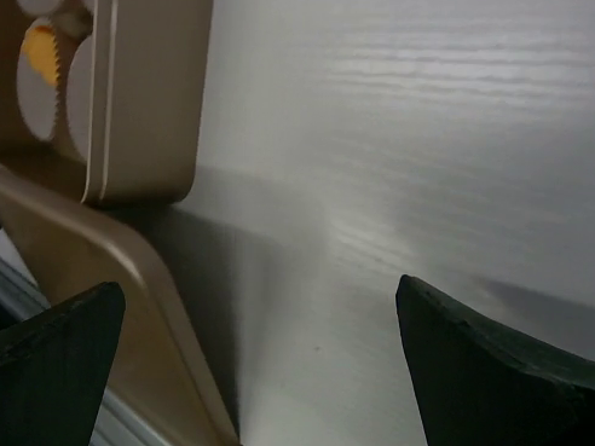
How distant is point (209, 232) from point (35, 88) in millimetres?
160

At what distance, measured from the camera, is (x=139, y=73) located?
0.206m

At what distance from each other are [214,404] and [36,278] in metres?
0.147

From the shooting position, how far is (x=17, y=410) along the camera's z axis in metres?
0.086

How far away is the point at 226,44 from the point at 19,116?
189 millimetres

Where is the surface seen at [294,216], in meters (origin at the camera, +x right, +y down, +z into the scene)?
(-0.002, -0.003, 0.212)

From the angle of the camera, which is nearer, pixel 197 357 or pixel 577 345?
pixel 577 345

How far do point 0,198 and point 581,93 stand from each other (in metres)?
0.278

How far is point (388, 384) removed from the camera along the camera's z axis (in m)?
0.191

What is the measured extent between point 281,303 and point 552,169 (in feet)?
0.418

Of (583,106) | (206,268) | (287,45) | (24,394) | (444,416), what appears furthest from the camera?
(206,268)

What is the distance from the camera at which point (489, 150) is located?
0.154 m

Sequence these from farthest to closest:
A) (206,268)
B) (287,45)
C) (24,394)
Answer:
(206,268) > (287,45) > (24,394)

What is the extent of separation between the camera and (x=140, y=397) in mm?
291

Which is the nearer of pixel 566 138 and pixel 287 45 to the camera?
pixel 566 138

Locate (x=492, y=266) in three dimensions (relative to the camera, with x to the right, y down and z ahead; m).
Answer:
(0.063, 0.014, 0.157)

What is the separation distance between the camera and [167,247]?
0.278 m

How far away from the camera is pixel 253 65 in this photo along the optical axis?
217 mm

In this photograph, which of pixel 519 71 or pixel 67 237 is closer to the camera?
pixel 519 71

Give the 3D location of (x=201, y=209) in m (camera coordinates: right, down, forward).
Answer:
(-0.051, -0.007, 0.254)

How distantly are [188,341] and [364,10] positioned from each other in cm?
15.4

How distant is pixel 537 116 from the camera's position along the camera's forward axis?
14.4 cm

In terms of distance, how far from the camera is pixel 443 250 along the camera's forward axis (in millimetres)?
168
